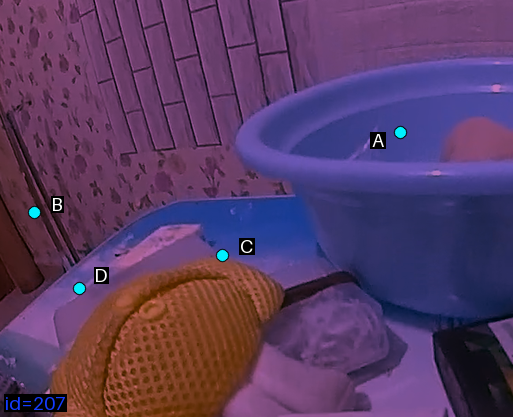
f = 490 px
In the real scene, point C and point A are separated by 160 mm, point to point.
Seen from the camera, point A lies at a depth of 348 mm.
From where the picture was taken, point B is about 1796 mm away.
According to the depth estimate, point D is 399 mm from the camera.
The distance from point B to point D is 1582 mm.
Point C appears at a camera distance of 359 mm.
